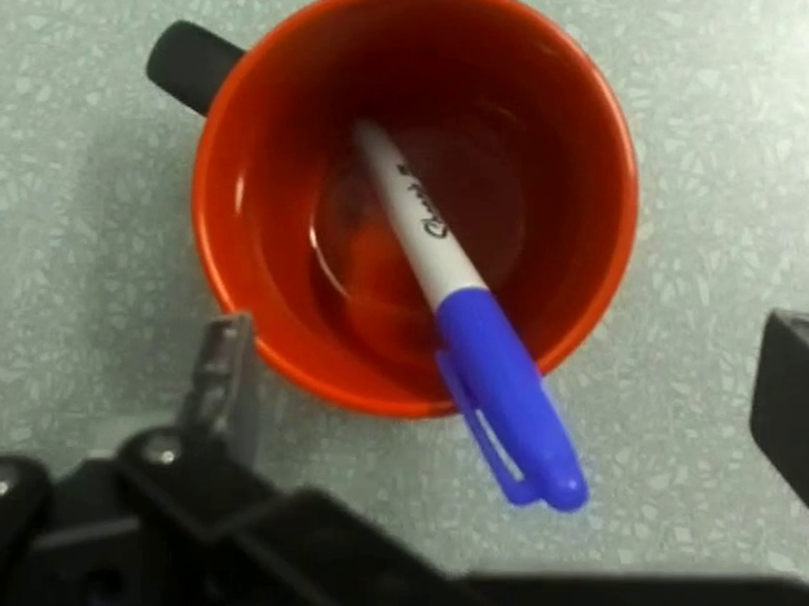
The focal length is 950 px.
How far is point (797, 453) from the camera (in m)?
0.15
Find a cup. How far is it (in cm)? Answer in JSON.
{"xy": [414, 52], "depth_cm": 22.2}
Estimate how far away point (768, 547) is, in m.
0.25
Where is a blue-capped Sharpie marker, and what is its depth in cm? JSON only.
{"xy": [489, 373], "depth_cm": 16.8}
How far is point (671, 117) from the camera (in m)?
0.27
